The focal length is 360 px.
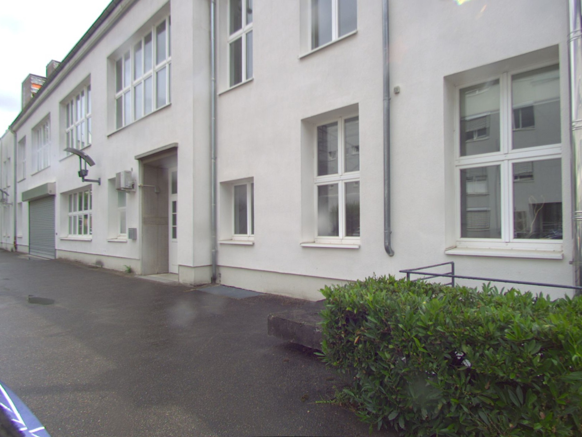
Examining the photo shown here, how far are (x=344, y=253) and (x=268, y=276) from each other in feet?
6.84

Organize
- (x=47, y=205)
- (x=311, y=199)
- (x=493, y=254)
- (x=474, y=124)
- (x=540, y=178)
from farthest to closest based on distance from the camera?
1. (x=47, y=205)
2. (x=540, y=178)
3. (x=311, y=199)
4. (x=474, y=124)
5. (x=493, y=254)

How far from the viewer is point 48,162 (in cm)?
2007

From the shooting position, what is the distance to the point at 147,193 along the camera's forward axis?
11058 mm

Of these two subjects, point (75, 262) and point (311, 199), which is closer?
point (311, 199)

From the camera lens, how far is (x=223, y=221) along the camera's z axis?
9009mm

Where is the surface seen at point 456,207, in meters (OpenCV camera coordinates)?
(2.39, -0.16, 5.21)

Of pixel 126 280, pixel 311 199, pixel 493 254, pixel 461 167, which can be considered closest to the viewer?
pixel 493 254

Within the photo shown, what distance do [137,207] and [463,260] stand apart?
9343 millimetres

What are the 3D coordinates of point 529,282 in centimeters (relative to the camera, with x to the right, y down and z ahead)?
(286, 75, 432)

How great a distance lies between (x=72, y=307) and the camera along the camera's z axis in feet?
55.8

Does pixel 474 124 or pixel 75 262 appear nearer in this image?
pixel 474 124

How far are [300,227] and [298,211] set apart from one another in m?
0.30

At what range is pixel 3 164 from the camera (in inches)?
1168

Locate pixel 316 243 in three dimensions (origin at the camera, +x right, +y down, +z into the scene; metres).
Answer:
(0.51, 0.49, 7.21)

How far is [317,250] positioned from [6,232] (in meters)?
30.7

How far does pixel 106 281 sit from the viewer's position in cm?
1061

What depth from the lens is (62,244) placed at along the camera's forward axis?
17101mm

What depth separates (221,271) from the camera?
9.00 m

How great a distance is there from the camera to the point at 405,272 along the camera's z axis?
5.46 m

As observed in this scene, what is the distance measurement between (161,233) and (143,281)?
1535mm

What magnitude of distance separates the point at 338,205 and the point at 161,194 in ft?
20.1

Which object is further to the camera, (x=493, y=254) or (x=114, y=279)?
(x=114, y=279)
